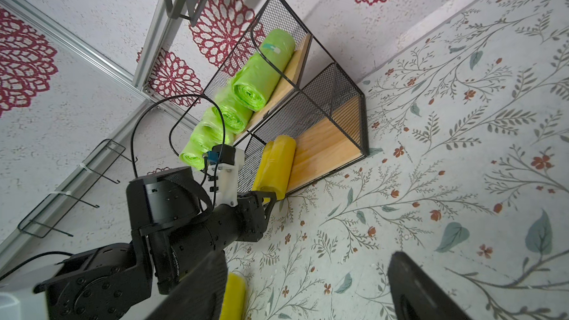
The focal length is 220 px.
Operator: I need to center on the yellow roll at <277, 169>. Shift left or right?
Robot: left
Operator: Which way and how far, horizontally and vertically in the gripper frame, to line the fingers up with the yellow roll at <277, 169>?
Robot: left: 63 mm / down: 166 mm
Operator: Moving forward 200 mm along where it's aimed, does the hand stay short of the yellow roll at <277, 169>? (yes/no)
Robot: yes
